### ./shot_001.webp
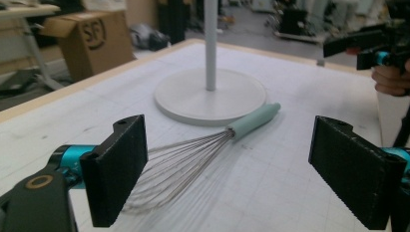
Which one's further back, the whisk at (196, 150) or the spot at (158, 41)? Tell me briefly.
My answer is the spot at (158, 41).
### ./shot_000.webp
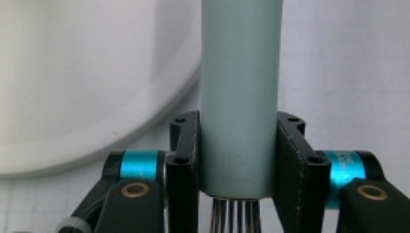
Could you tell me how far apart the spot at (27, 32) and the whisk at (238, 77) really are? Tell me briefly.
Best guess: 12.6 cm.
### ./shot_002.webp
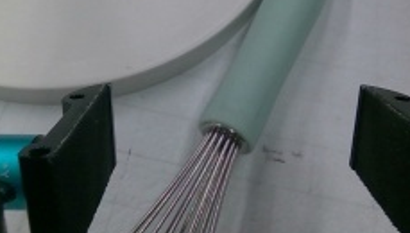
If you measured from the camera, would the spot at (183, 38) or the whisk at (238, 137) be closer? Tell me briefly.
The whisk at (238, 137) is closer.
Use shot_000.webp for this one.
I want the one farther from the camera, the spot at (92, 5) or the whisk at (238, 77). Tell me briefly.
That's the spot at (92, 5).
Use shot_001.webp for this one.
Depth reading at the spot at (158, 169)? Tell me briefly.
It's roughly 26.5 cm from the lens.
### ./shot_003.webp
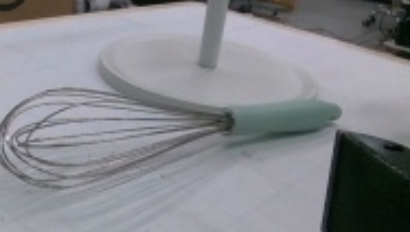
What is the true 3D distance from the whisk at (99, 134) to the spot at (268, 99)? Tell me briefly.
15.9 cm
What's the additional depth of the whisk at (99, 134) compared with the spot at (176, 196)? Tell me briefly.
5.1 cm behind.
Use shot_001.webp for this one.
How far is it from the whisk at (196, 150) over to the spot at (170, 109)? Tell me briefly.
Approximately 9.7 cm.
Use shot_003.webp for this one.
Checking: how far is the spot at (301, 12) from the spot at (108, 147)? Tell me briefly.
roughly 402.7 cm
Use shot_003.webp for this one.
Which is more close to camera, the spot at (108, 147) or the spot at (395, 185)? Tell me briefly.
The spot at (395, 185) is closer to the camera.
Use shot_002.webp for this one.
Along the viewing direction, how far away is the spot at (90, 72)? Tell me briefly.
The spot at (90, 72) sits about 15.5 cm away.
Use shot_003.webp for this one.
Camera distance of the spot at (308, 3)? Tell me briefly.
Roughly 456.8 cm from the viewpoint.
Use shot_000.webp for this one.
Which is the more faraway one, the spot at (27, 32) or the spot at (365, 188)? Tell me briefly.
The spot at (27, 32) is the farther one.
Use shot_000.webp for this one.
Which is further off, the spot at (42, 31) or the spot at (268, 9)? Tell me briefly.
The spot at (42, 31) is farther.
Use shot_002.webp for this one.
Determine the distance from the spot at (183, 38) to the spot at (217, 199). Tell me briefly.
It's about 6.7 cm.
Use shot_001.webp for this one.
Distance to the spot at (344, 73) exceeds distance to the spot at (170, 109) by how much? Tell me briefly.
The spot at (344, 73) is farther by 16.6 cm.
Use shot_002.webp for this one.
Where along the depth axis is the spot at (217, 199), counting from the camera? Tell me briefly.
14.1 cm.
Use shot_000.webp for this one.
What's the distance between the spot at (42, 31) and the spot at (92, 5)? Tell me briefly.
Close to 2.7 cm.
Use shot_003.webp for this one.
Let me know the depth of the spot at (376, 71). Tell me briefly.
Around 60.9 cm.
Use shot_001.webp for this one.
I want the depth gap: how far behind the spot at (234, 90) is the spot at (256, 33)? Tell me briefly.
The gap is 294.2 cm.
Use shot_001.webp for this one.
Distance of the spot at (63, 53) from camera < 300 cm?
Yes.
